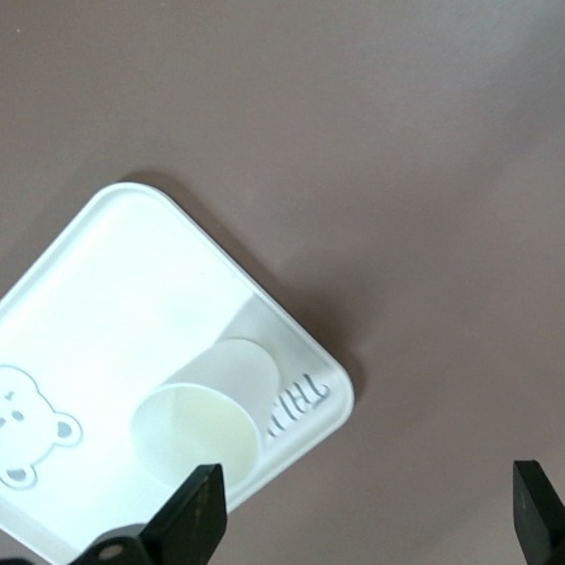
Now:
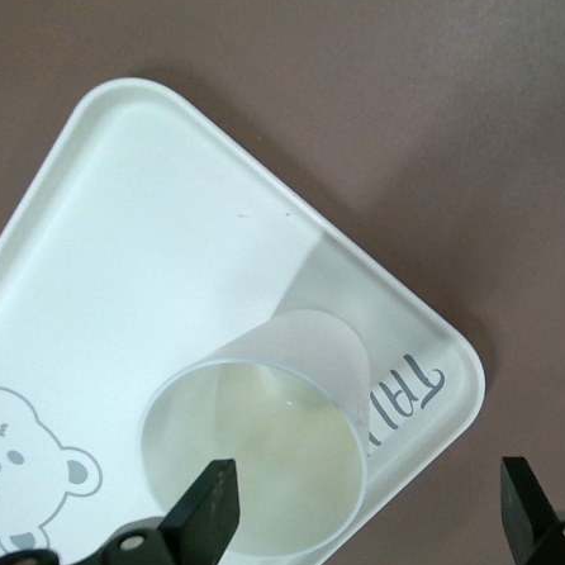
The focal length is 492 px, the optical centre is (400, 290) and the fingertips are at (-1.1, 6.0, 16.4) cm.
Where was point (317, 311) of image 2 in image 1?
[246, 340]
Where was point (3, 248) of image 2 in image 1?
[23, 284]
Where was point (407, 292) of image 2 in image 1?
[307, 337]
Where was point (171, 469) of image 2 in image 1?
[146, 444]
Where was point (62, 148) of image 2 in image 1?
[76, 225]
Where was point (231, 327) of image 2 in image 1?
[187, 347]
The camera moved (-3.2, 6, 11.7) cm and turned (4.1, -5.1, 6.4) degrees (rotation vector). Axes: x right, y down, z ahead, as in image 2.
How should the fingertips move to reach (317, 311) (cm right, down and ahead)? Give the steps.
Same point in image 1: (246, 340)
Lens distortion: small
With the camera's turn undone = (246, 340) rotated by (-4.1, 5.1, -6.4) degrees = (300, 389)
Shift in y = 389 - 311 = 78 px
Pixels from centre = 389 - 290 = 99 px
Depth = (focal length × move down - pixels from centre × move ahead) / shift = (492 × 6 - 99 × 11.7) / 78 = (2952 - 1158.3) / 78 = 1793.7 / 78 = 23.0 cm
Right of the camera = (x - centre x) × depth / focal length = (317 - 400) × 23.0 / 492 = -3.9 cm
Down from the camera = (y - centre y) × depth / focal length = (311 - 290) × 23.0 / 492 = 1.0 cm
Offset = (right, down, depth) - fingertips = (-3.9, 1.0, 23.0) - (-1.1, 6.0, 16.4) = (-2.8, -5.0, 6.6) cm
Would the fingertips close on that exact spot? no
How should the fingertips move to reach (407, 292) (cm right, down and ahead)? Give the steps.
Same point in image 1: (307, 337)
Lens distortion: small
With the camera's turn undone = (307, 337) rotated by (-4.1, 5.1, -6.4) degrees = (359, 380)
Shift in y = 380 - 292 = 88 px
Pixels from centre = 380 - 290 = 90 px
Depth = (focal length × move down - pixels from centre × move ahead) / shift = (492 × 6 - 90 × 11.7) / 88 = (2952 - 1053) / 88 = 1899 / 88 = 21.6 cm
Right of the camera = (x - centre x) × depth / focal length = (407 - 400) × 21.6 / 492 = 0.3 cm
Down from the camera = (y - centre y) × depth / focal length = (292 - 290) × 21.6 / 492 = 0.1 cm
Offset = (right, down, depth) - fingertips = (0.3, 0.1, 21.6) - (-1.1, 6.0, 16.4) = (1.4, -5.9, 5.2) cm
Would the fingertips close on that exact spot? no
